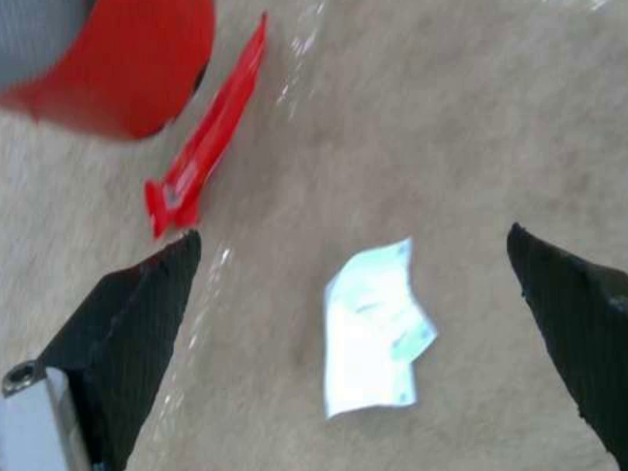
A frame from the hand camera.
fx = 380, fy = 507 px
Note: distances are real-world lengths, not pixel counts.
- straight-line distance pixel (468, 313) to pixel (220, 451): 26.2 centimetres
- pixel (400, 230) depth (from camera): 38.0 centimetres
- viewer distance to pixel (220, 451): 37.8 centimetres
